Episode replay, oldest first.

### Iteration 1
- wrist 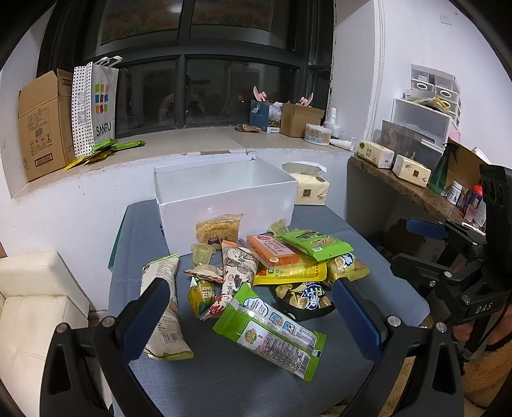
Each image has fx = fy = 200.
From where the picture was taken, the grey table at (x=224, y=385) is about 18 cm away.
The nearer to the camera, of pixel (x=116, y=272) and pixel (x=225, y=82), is pixel (x=116, y=272).

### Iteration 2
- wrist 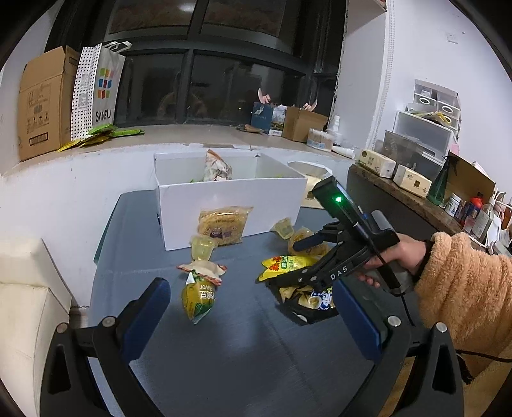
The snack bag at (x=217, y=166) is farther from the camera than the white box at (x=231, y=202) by 6 cm.
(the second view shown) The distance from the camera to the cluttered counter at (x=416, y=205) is 49 cm.
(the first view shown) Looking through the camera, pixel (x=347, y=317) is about 9 cm away.
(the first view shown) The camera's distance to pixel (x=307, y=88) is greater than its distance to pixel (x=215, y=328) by 79 cm.
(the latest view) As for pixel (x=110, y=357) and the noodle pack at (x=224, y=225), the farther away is the noodle pack at (x=224, y=225).
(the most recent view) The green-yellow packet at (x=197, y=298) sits 21 cm from the camera.
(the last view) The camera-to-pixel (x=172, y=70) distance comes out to 72 cm.
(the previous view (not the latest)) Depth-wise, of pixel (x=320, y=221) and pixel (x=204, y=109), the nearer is pixel (x=320, y=221).
